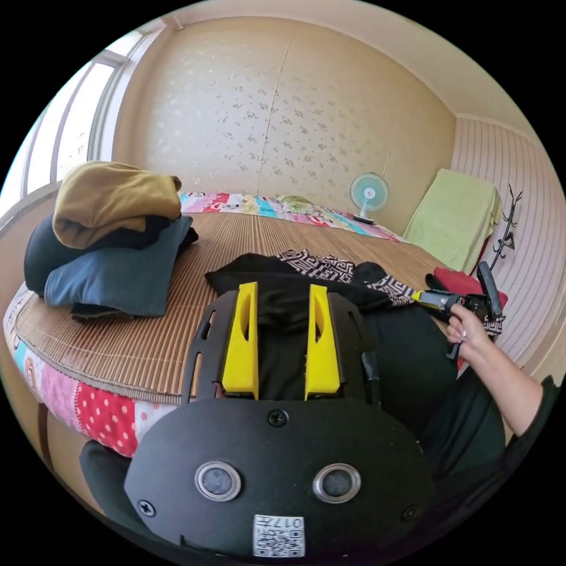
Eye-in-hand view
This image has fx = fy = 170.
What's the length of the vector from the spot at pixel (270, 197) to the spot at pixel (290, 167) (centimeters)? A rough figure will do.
About 38 centimeters.
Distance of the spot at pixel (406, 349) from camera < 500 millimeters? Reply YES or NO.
YES
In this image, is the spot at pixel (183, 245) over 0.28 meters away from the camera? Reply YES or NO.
YES
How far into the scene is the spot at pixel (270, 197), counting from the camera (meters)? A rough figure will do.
1.53 meters, roughly.
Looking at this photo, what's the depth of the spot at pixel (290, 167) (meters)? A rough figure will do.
Approximately 1.43 meters.
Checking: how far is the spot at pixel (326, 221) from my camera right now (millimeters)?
1161 millimeters from the camera.
